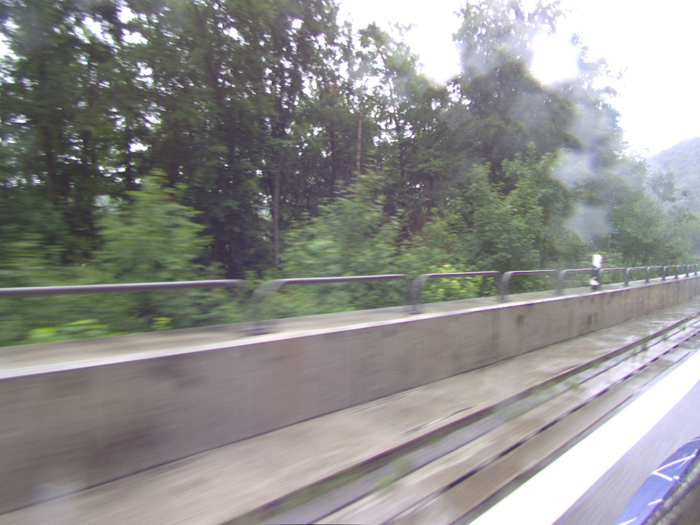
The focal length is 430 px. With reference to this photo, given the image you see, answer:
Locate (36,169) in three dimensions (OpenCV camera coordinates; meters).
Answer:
(-12.54, -3.59, 16.47)

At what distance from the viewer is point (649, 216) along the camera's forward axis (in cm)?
3229

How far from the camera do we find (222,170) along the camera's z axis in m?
18.5

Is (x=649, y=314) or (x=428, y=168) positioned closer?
(x=649, y=314)

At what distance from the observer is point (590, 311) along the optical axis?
314 inches

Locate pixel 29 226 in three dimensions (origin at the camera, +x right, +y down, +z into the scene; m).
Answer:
(-10.04, -1.09, 12.86)

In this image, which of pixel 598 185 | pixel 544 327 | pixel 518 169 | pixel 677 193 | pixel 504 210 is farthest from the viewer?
pixel 677 193

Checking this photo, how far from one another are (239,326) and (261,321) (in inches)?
28.5

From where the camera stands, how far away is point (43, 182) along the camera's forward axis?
1563 cm

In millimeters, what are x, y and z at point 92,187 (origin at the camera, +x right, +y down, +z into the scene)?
(-11126, -3108, 17938)

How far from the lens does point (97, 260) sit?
25.2 feet

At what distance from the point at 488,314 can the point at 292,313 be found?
13.2 feet

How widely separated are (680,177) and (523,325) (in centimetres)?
4101

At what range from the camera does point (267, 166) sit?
1929cm

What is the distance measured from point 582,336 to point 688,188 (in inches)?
1513

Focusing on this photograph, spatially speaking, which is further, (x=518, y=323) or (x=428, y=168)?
(x=428, y=168)

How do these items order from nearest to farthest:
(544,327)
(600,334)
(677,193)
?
(544,327), (600,334), (677,193)

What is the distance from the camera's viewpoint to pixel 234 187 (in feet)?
58.6

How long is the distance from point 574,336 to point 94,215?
15.7 meters

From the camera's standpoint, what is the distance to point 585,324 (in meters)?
7.81

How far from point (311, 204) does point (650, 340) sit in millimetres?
21379

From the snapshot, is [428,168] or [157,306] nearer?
[157,306]

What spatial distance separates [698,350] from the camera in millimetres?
7227
